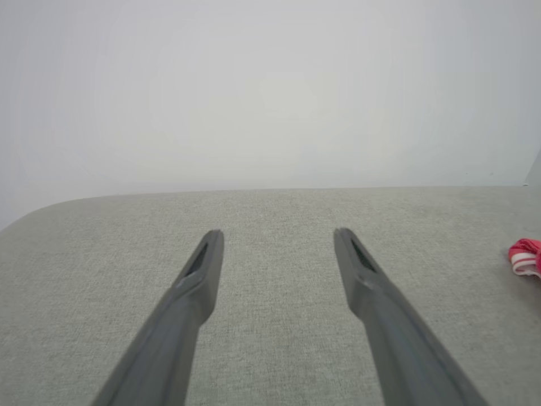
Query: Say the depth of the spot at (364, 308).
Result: Roughly 8.0 centimeters from the viewpoint.
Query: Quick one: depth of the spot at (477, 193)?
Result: It's about 40.9 centimeters away.
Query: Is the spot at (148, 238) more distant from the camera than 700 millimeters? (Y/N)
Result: N
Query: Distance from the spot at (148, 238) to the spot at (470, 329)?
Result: approx 31.7 centimeters
